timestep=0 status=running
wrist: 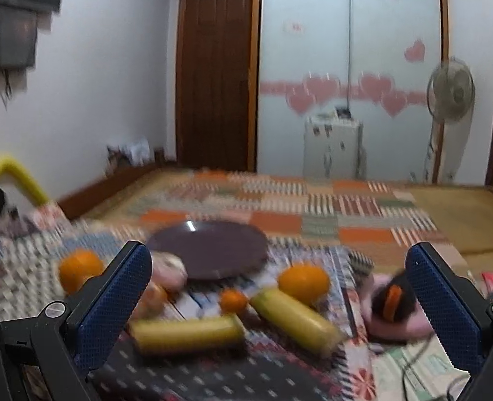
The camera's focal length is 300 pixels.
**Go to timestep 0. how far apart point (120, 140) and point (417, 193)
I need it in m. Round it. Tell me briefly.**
My estimate is 2.1 m.

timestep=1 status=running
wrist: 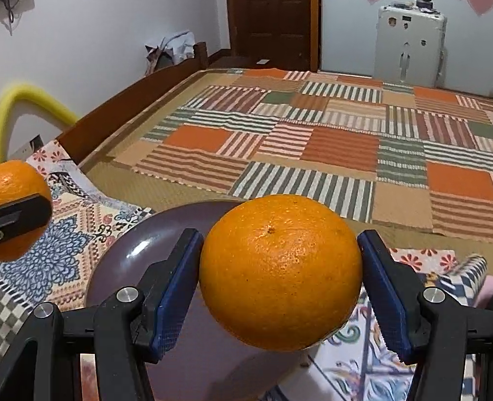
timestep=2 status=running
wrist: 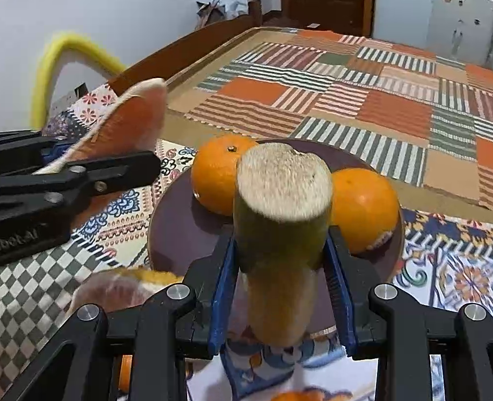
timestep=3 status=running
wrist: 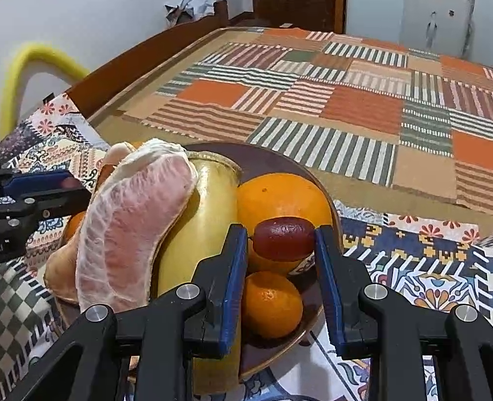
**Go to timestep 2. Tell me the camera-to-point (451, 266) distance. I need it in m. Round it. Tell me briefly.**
Close to 0.2 m.

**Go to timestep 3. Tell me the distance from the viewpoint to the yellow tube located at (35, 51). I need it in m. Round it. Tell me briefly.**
About 0.9 m from the camera.

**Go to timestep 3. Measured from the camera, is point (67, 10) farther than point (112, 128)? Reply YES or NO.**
YES

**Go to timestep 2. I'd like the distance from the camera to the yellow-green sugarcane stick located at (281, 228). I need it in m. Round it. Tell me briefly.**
Roughly 0.1 m.

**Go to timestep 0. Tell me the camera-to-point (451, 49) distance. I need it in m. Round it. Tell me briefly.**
I'd estimate 1.7 m.

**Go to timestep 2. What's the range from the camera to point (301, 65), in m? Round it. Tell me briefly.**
Approximately 0.9 m.

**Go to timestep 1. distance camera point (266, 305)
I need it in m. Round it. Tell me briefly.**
About 0.1 m from the camera.

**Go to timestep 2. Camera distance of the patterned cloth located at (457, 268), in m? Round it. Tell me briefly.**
It's roughly 0.2 m from the lens.

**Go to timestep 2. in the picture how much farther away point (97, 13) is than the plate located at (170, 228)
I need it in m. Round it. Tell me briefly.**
Around 0.9 m deeper.

